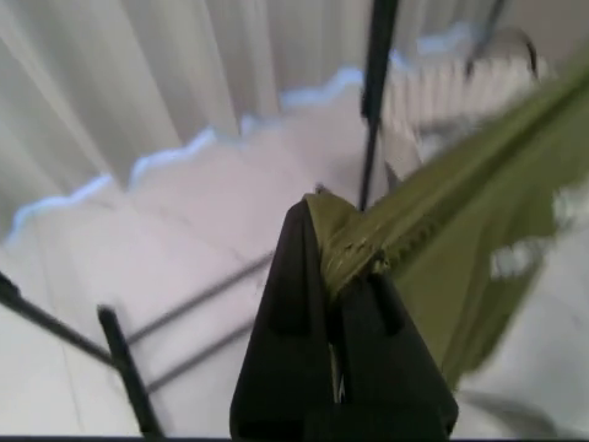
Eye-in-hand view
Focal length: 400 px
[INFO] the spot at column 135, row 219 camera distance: 1.25 m.
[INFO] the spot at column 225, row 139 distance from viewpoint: 1.44 m.
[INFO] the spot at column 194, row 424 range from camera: 0.90 m.
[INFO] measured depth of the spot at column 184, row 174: 1.35 m.
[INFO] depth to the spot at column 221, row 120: 1.38 m.
